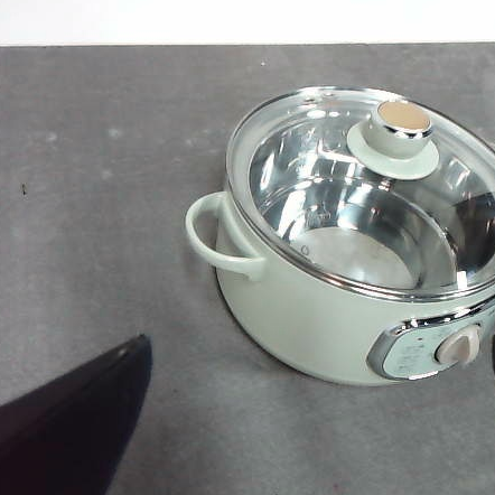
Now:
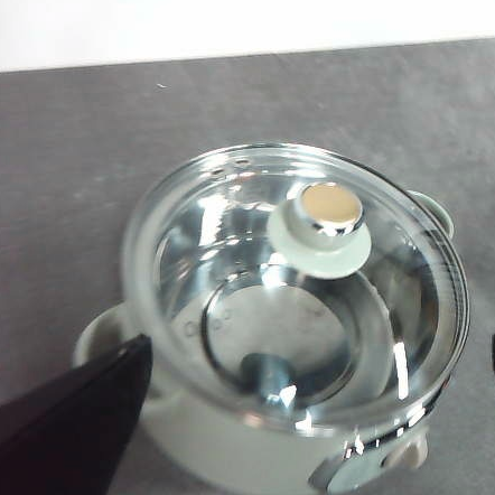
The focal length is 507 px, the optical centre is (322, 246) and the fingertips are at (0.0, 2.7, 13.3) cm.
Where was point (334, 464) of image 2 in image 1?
[390, 337]
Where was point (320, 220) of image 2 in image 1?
[394, 126]
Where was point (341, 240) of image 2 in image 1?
[411, 146]
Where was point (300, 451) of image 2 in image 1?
[362, 318]
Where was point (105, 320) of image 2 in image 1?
[208, 202]
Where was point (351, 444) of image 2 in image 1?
[408, 317]
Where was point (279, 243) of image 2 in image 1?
[358, 152]
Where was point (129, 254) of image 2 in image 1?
[230, 156]
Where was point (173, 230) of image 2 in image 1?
[269, 153]
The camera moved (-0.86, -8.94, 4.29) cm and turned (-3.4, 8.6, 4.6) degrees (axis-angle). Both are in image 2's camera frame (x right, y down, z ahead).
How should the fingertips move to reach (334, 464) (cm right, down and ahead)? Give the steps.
Match in image 1: (390, 337)
Lens distortion: small
Without the rotation = (390, 337) rotated by (3.4, -8.6, -4.6) degrees = (319, 303)
Shift in y = 303 − 464 = -161 px
Pixels from centre = 303 − 246 = 57 px
Depth = (focal length × move down − pixels from centre × move ahead) ÷ shift = (507 × (-8.94) − 57 × 4.29) ÷ (-161) = (-4532.58 − 244.53) ÷ (-161) = -4777.11 ÷ (-161) = 29.7 cm
Right of the camera = (x − centre x) × depth ÷ focal length = (334 − 322) × 29.7 ÷ 507 = 0.7 cm
Down from the camera = (y − centre y) × depth ÷ focal length = (464 − 246) × 29.7 ÷ 507 = 12.8 cm
From the fingertips = (right, down, depth) − fingertips = (0.7, 12.8, 29.7) − (0.0, 2.7, 13.3) = (0.7, 10.1, 16.4) cm
Between the fingers? no
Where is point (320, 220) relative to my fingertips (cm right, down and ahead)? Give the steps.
Match in image 1: (394, 126)
Lens distortion: small
Without the rotation = (394, 126) rotated by (3.4, -8.6, -4.6) degrees = (307, 92)
Shift in y = 92 − 220 = -128 px
Pixels from centre = 92 − 246 = -154 px
Depth = (focal length × move down − pixels from centre × move ahead) ÷ shift = (507 × (-8.94) − (-154) × 4.29) ÷ (-128) = (-4532.58 − (-660.66)) ÷ (-128) = -3871.92 ÷ (-128) = 30.2 cm
Right of the camera = (x − centre x) × depth ÷ focal length = (320 − 322) × 30.2 ÷ 507 = -0.1 cm
Down from the camera = (y − centre y) × depth ÷ focal length = (220 − 246) × 30.2 ÷ 507 = -1.5 cm
From the fingertips = (right, down, depth) − fingertips = (-0.1, -1.5, 30.2) − (0.0, 2.7, 13.3) = (-0.1, -4.2, 16.9) cm
Between the fingers? no
